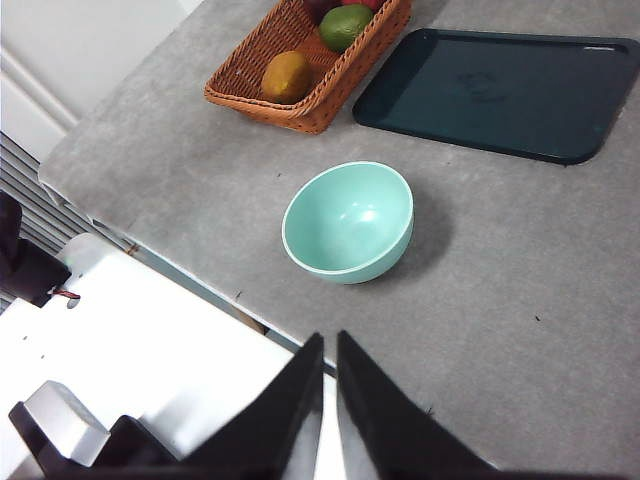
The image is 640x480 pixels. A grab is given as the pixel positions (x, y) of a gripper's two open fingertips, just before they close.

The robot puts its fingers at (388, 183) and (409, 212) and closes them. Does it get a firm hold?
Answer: No

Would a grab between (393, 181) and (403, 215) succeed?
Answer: No

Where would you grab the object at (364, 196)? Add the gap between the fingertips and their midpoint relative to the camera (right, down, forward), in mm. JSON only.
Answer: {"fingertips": [[378, 209], [418, 185]], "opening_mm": 45, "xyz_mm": [68, -39, 431]}

